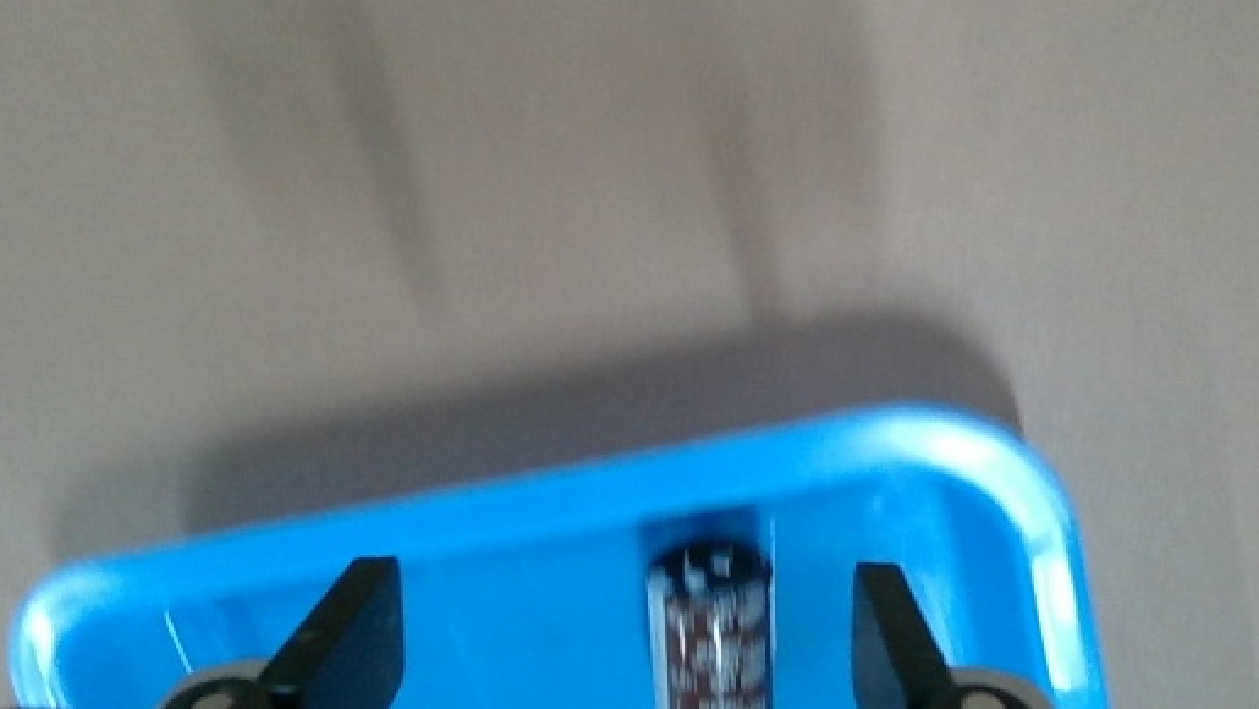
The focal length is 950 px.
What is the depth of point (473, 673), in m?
0.259
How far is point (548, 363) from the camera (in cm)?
23.6
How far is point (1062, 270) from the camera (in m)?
0.217
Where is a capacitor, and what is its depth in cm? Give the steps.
Pixel: (715, 641)
Edge pixels: (651, 653), (771, 653)
Apparent size = 771 - 651 = 120 px
Real size ≈ 2.8 cm
Depth = focal length * real size / apparent size = 950 * 2.8 / 120 = 22.2 cm
